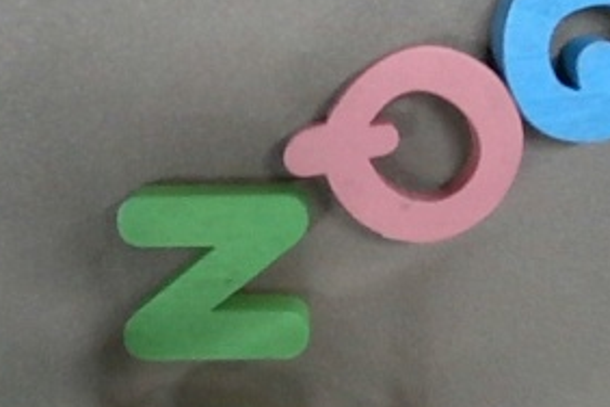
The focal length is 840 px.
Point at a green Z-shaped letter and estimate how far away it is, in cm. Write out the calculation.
Position in the image: (195, 319)
Opposite edges: (214, 185), (214, 358)
Size in the image = 358 - 185 = 173 px
True size ≈ 3.1 cm
Depth = focal length * true size / size in the image = 840 * 3.1 / 173 = 15.1 cm
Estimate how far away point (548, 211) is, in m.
0.150
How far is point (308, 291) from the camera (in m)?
0.152
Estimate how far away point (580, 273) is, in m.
0.153
